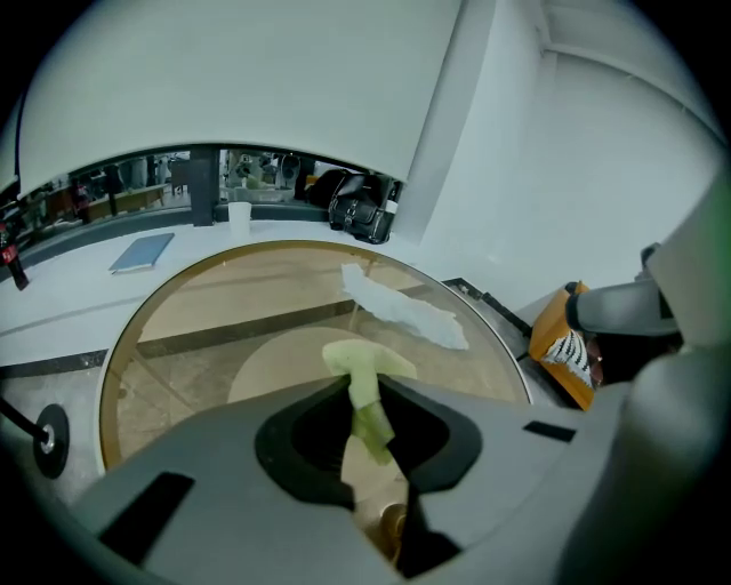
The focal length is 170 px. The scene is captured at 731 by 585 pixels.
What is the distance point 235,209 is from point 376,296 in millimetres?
529

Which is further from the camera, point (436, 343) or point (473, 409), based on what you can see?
point (436, 343)

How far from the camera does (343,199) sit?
0.670 meters

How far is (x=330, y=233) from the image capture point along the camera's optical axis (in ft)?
2.296

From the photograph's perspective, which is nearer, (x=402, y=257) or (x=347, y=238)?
(x=347, y=238)

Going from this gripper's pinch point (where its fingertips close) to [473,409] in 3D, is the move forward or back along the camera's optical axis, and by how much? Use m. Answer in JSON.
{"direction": "back", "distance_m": 0.052}

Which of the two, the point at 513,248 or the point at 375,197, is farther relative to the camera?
the point at 513,248

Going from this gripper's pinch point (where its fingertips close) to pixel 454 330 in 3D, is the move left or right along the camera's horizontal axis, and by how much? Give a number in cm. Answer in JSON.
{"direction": "right", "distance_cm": 13.1}

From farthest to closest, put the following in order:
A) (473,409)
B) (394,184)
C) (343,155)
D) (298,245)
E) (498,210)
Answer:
(498,210), (394,184), (343,155), (298,245), (473,409)

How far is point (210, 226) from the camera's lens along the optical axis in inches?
19.04

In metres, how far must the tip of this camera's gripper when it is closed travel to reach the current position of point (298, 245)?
0.368

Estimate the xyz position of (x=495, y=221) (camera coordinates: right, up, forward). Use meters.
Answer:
(1.148, 0.624, 1.240)

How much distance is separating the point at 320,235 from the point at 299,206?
0.773 feet

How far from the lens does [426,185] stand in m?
0.751

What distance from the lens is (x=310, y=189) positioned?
877 mm

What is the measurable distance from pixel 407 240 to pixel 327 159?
56.6cm

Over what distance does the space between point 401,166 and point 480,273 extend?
1.274m

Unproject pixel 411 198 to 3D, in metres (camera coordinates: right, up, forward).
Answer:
(0.251, 0.498, 0.831)

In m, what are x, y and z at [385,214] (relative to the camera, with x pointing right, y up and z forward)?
(0.086, 0.317, 0.664)

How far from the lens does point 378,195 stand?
26.06 inches

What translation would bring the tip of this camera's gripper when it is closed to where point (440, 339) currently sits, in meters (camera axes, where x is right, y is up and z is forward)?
(0.101, -0.016, 0.121)

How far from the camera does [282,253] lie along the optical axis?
1.187ft

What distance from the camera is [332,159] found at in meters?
0.572

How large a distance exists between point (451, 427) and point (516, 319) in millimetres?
1854

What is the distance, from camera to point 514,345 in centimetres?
106.9

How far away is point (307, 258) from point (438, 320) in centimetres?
28.8

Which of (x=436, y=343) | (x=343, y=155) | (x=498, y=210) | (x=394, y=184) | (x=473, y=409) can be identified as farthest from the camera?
(x=498, y=210)
